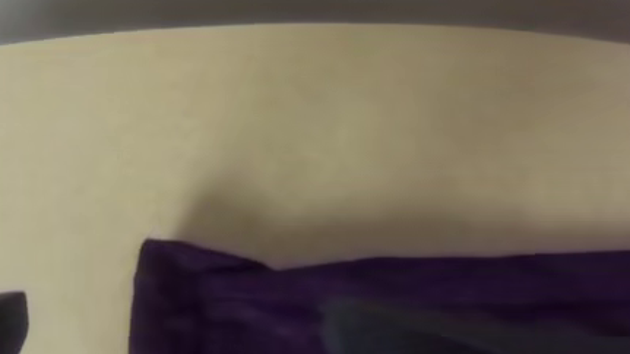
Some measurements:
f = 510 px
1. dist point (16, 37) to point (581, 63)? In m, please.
0.505 m.
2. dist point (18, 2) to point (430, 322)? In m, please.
0.485 m.
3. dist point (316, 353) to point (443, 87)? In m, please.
0.112 m.
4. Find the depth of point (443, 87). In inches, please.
7.5 in.
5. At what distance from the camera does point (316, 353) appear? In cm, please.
13.2 cm.
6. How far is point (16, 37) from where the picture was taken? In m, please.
0.448 m.
